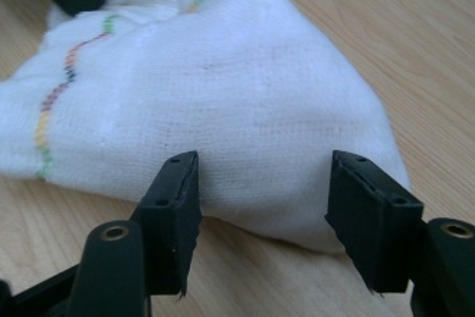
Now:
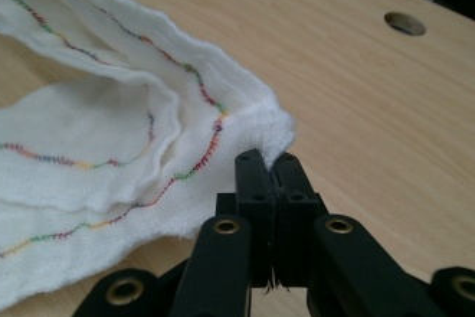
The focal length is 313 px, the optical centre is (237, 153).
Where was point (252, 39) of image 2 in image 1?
[356, 30]
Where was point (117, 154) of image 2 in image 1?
hidden
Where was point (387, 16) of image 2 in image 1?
out of view
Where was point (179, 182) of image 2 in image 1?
out of view
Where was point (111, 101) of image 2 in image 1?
hidden
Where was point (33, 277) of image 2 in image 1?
out of view
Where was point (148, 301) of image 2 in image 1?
on the gripper
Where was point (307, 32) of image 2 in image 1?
[426, 28]
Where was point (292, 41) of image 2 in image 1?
[408, 39]
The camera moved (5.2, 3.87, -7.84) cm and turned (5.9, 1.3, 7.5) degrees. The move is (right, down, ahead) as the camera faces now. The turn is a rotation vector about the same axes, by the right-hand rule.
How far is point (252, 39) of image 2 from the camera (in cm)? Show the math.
Same point in image 1: (356, 30)
Lens distortion: small
Without the rotation = (356, 30) rotated by (-5.9, -1.3, -7.5) degrees = (330, 53)
Shift in x = 330 - 252 = 78 px
Pixels from centre = 330 - 237 = 93 px
Depth = (focal length × move right - pixels from centre × move ahead) / shift = (313 × 5.2 - 93 × (-7.84)) / 78 = (1627.6 - (-729.12)) / 78 = 2356.72 / 78 = 30.2 cm
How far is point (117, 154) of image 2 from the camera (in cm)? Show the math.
Same point in image 1: hidden, so can't triangulate
Depth ≈ 19.0 cm
